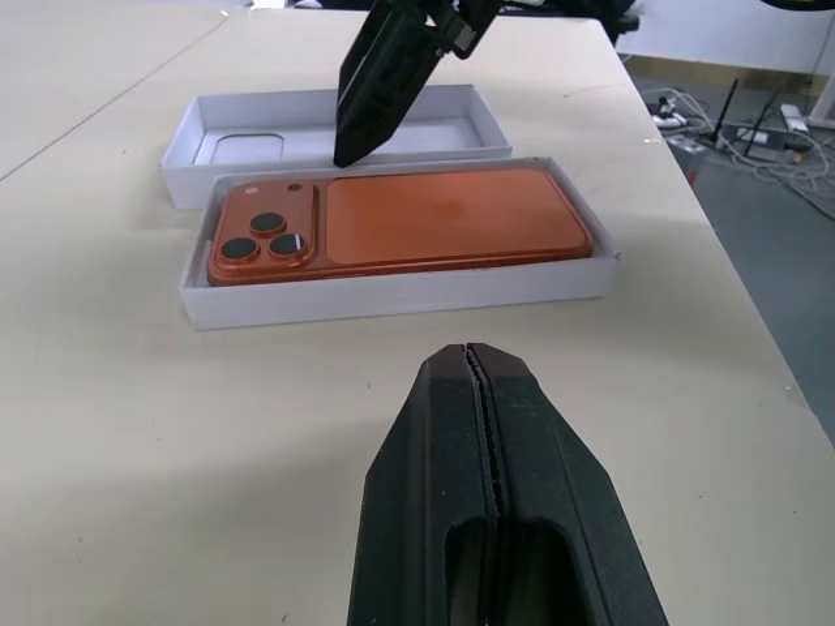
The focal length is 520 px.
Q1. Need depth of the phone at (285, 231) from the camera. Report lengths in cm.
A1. The depth is 21.6 cm.

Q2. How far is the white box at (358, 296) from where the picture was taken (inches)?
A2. About 8.0 in from the camera.

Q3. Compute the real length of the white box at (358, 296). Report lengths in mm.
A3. About 176 mm.

